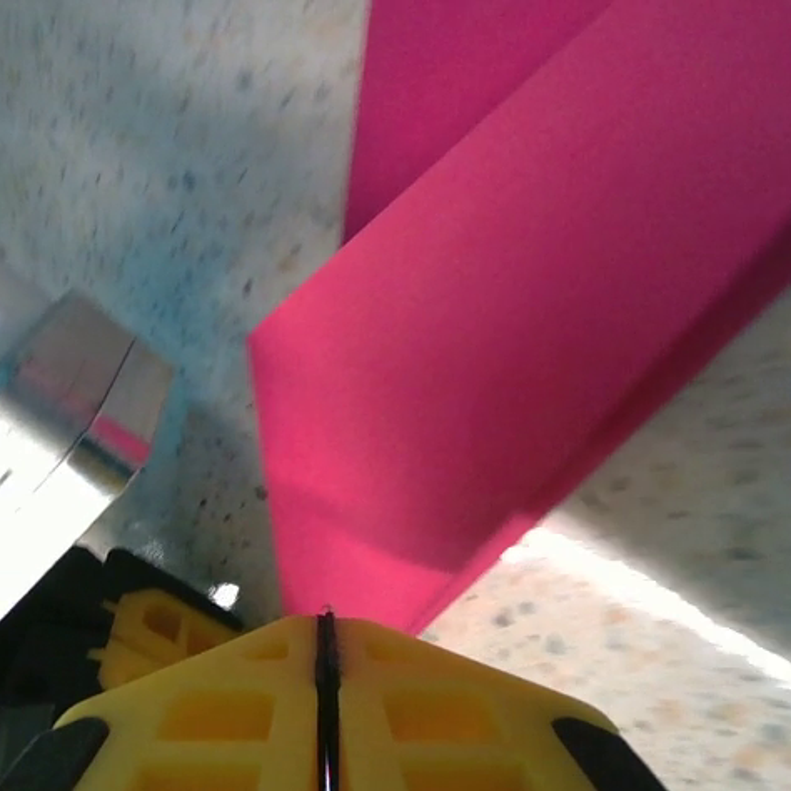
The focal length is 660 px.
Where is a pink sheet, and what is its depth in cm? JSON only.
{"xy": [543, 287], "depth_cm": 10.0}
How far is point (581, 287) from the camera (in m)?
0.096
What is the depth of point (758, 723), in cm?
9.6
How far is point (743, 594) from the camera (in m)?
0.094
